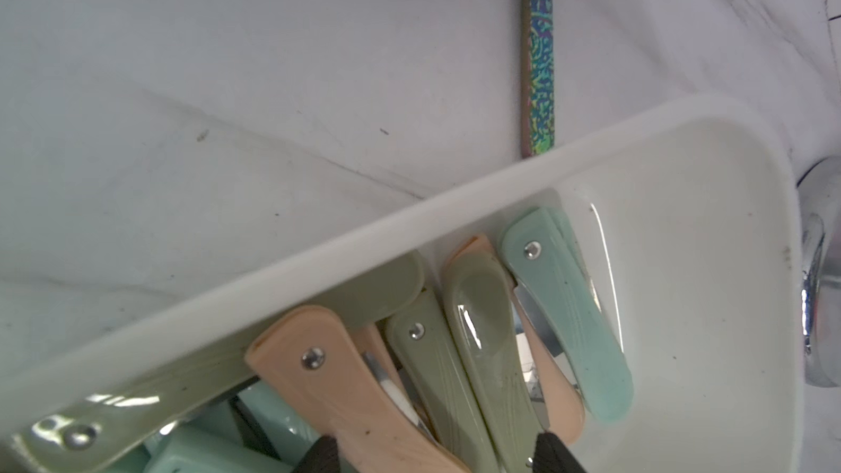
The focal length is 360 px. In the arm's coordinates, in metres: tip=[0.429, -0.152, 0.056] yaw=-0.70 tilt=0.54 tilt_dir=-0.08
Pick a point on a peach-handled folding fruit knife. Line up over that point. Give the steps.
Peach-handled folding fruit knife: pixel (365, 408)
Spot straight below the gripper: (406, 424)
Error right in the image ≈ -0.012 m
Error up in the image ≈ 0.008 m
Image right, in the arm's axes = (cos(yaw), sin(yaw)) = (cos(-0.70), sin(-0.70)) = (0.765, -0.644)
Image up, in the arm's axes = (-sin(yaw), cos(yaw)) = (0.644, 0.765)
Move = error right × image right + error up × image up = -0.012 × (0.765, -0.644) + 0.008 × (0.644, 0.765) = (-0.004, 0.014) m
Goal = tip + move = (0.429, -0.152) + (-0.004, 0.014) = (0.425, -0.138) m
Distance to move = √((-0.004)² + 0.014²) = 0.015 m
Lined up already (within 0.02 m)? 0.015 < 0.02, so yes
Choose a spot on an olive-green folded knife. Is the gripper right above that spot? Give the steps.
Olive-green folded knife: pixel (480, 346)
Spot straight below the gripper: (406, 424)
Error right in the image ≈ 0.032 m
Error up in the image ≈ 0.014 m
Image right, in the arm's axes = (cos(yaw), sin(yaw)) = (cos(-0.70), sin(-0.70)) = (0.765, -0.644)
Image up, in the arm's axes = (-sin(yaw), cos(yaw)) = (0.644, 0.765)
Move = error right × image right + error up × image up = 0.032 × (0.765, -0.644) + 0.014 × (0.644, 0.765) = (0.033, -0.010) m
Goal = tip + move = (0.429, -0.152) + (0.033, -0.010) = (0.462, -0.162) m
Distance to move = √(0.033² + (-0.010)²) = 0.034 m
Lined up (within 0.02 m)? 0.034 ≥ 0.02, so no
